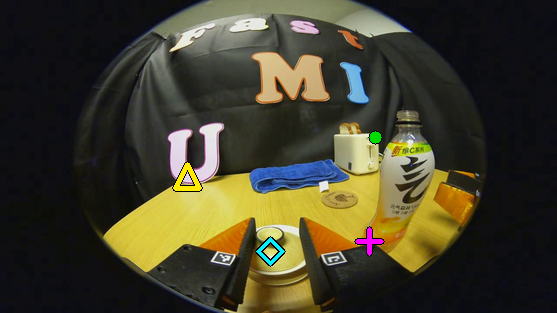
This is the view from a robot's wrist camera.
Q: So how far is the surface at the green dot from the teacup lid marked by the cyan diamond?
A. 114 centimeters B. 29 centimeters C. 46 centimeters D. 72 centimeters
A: C
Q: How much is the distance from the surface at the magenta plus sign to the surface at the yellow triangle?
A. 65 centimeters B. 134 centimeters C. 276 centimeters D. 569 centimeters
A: A
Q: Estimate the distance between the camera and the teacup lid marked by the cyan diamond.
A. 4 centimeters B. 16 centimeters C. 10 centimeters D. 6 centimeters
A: C
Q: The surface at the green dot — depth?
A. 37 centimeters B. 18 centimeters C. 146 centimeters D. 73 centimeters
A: A
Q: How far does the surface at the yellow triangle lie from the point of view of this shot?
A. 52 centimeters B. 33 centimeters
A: A
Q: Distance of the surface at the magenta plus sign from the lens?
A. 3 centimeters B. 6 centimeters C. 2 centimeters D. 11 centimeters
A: D
